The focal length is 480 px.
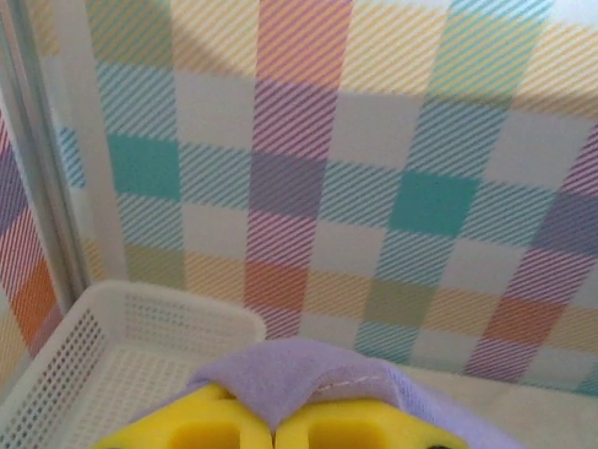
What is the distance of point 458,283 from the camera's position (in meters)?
0.66

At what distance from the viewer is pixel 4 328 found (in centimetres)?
55.5

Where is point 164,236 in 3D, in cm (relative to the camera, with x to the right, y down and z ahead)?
(-18.3, 1.6, 64.6)

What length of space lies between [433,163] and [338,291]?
9.15 inches

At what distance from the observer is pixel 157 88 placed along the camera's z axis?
51.2cm

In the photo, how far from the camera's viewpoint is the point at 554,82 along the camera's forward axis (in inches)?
18.80

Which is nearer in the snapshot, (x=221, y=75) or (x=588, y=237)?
(x=221, y=75)

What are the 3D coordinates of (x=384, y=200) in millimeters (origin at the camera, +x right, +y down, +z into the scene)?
(101, -29, 581)

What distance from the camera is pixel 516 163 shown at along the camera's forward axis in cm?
53.7

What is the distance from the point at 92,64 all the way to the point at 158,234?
0.24 metres

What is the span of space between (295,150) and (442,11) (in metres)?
0.20

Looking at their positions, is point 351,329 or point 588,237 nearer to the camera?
point 588,237

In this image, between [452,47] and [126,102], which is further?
[126,102]

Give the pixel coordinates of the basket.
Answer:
(130, 334)

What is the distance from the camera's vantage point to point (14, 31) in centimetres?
45.6

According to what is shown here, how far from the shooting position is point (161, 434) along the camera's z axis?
6.6 cm

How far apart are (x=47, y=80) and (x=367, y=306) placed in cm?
50.2

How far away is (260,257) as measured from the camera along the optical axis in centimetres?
65.5
